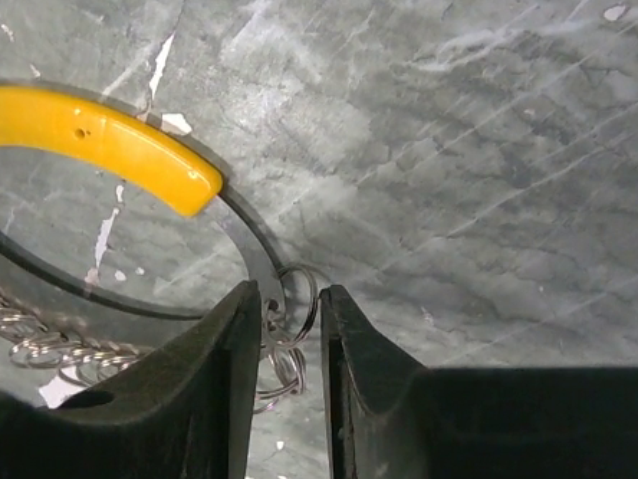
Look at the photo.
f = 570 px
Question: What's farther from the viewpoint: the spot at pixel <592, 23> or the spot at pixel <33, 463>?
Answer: The spot at pixel <592, 23>.

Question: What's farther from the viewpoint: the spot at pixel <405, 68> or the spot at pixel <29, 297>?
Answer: The spot at pixel <29, 297>.

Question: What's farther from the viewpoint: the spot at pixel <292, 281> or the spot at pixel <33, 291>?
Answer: The spot at pixel <33, 291>.

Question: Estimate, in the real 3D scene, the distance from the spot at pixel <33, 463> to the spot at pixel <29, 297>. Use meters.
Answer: Approx. 0.177 m.

